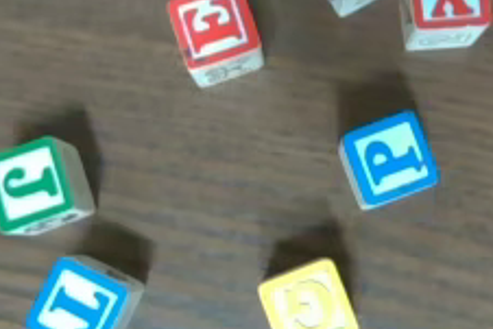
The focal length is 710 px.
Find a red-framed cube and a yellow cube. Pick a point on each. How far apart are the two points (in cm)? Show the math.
Red-framed cube: pixel (212, 18), depth ≈ 27.5 cm
Yellow cube: pixel (304, 299), depth ≈ 26.3 cm
Difference across the image ≈ 11.2 cm
Depth difference = 27.5 - 26.3 = 1.2 cm
Straight-line distance = √(difference across the image² + depth difference²) = √(11.2² + 1.2²) = 11.3 cm
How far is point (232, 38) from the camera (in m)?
0.274
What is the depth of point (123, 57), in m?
0.305
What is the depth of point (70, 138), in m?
0.300
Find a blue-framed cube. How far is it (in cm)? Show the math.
Pixel: (387, 153)
Edges: (347, 175), (428, 145)
Span in the image = √((428 - 347)² + (175 - 145)²) = 86 px
Physical span ≈ 3.3 cm
Depth = focal length · physical span / span in the image = 710 · 3.3 / 86 = 27.2 cm
